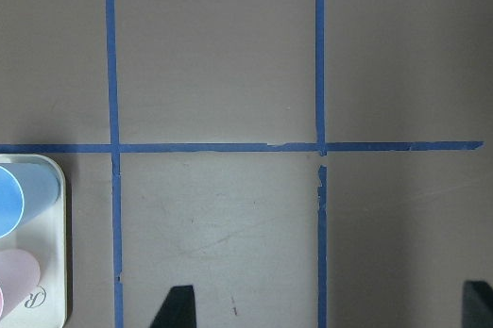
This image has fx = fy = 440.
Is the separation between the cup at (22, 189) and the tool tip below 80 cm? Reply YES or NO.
YES
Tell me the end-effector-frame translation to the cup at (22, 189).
27.9 cm left / 2.6 cm down / 26.5 cm forward
